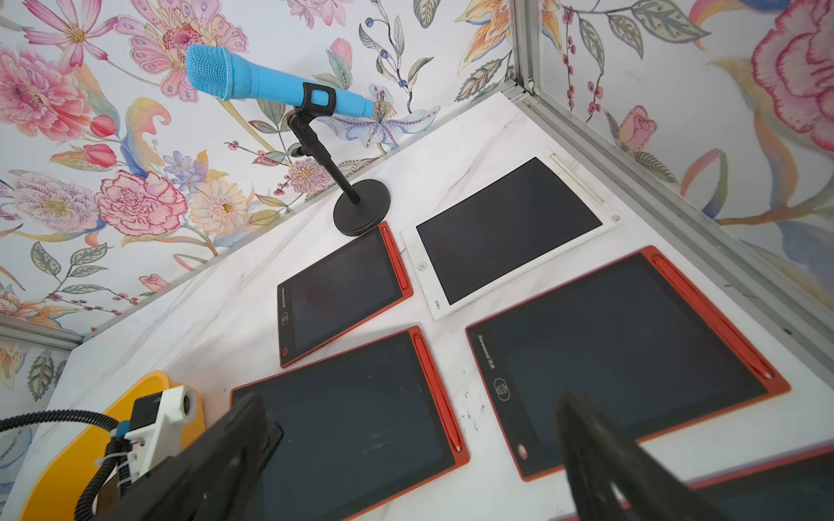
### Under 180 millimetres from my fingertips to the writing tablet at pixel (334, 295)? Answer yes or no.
No

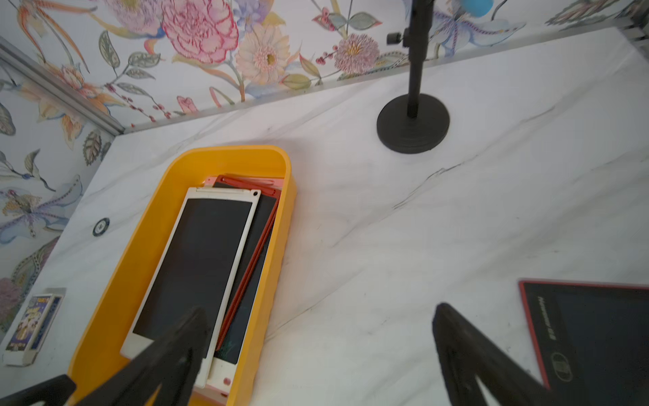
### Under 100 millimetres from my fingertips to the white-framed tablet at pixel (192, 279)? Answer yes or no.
No

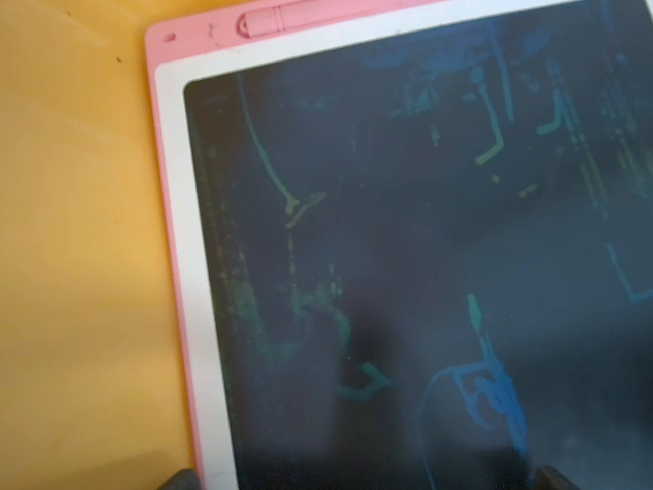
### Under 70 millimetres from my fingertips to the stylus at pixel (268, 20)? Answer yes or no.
No

